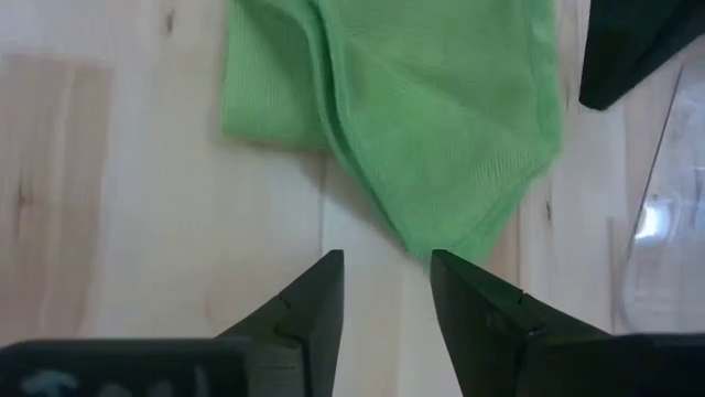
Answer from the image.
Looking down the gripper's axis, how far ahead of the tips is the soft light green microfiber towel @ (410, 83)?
99 mm
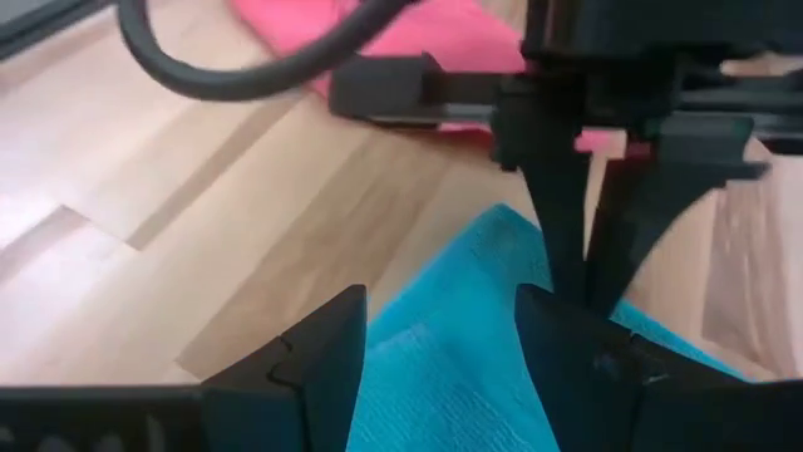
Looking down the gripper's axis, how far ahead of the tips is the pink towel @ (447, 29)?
184 mm
